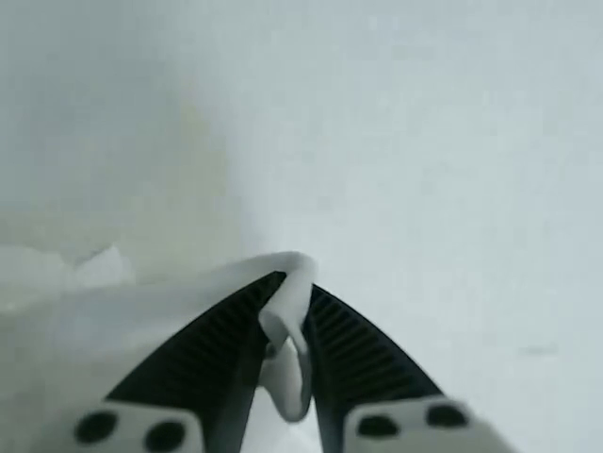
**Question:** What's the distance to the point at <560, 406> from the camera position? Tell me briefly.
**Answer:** 0.234 m, roughly.

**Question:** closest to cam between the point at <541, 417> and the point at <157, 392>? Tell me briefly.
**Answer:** The point at <157, 392> is nearer the lens.

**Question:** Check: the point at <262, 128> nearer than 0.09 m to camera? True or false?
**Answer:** False.

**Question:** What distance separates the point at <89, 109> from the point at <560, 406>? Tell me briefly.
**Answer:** Around 0.295 m.

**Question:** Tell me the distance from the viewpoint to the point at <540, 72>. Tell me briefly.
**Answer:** About 0.220 m.

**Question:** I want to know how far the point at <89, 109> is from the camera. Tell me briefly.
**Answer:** Maybe 0.218 m.

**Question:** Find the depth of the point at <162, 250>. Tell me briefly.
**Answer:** That's 0.223 m.

